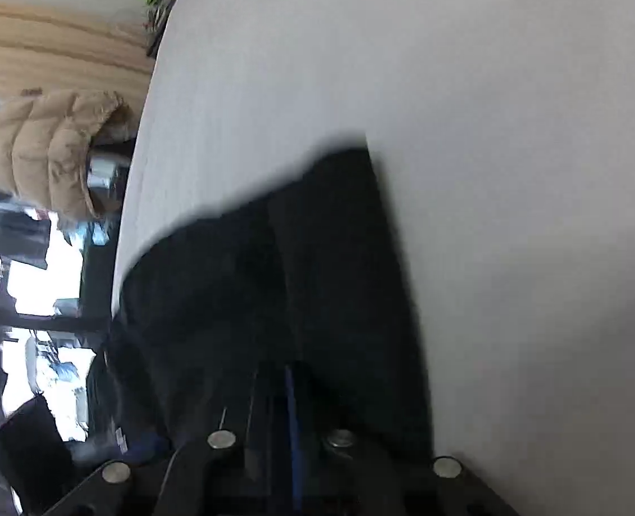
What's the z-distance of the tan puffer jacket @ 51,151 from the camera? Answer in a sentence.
That's 0.920m.
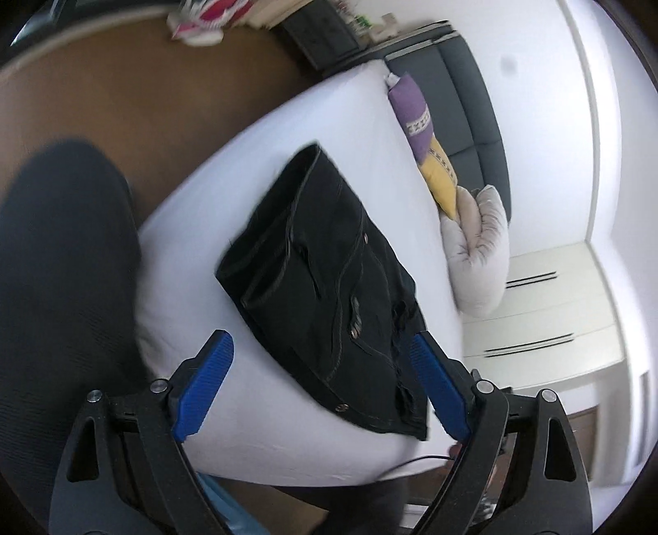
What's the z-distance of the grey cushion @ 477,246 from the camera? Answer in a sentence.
That's 1.330m.
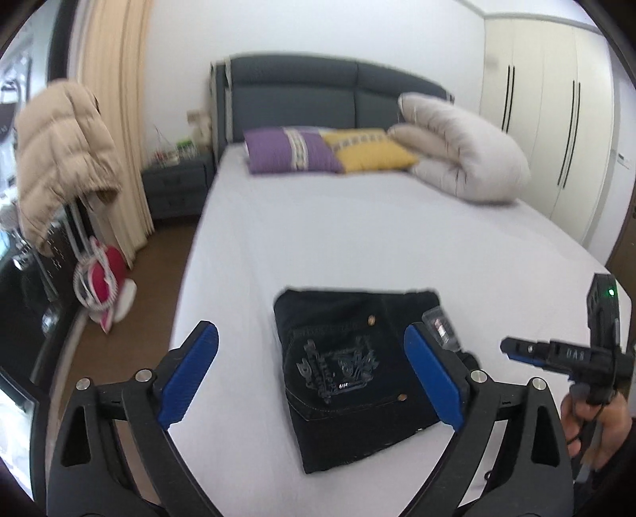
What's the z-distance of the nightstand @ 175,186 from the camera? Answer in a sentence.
That's 1.396m.
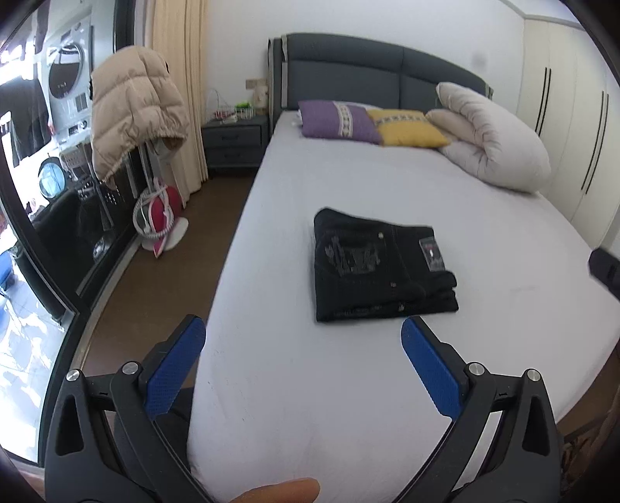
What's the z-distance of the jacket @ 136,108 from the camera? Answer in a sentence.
That's 0.679m.
